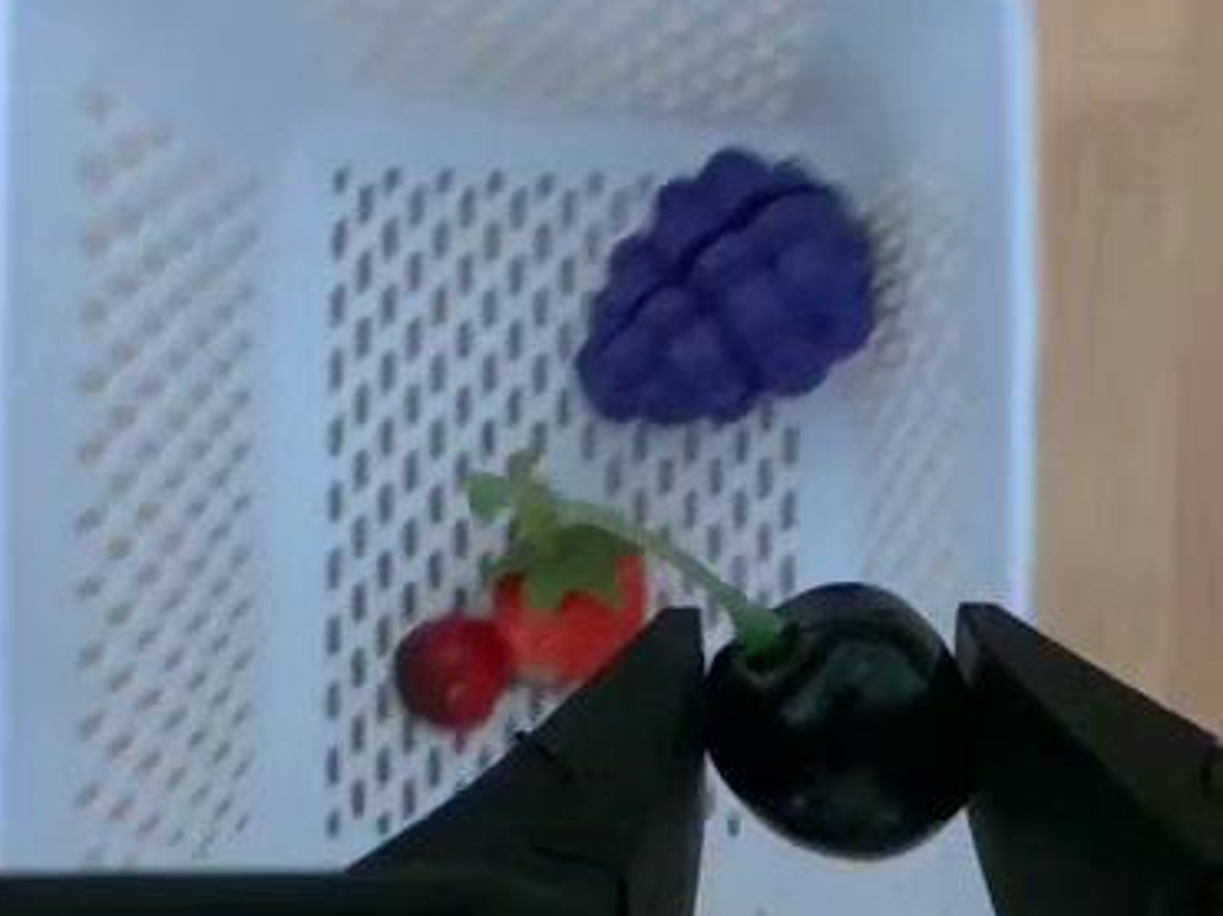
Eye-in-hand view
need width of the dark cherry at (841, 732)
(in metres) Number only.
0.022
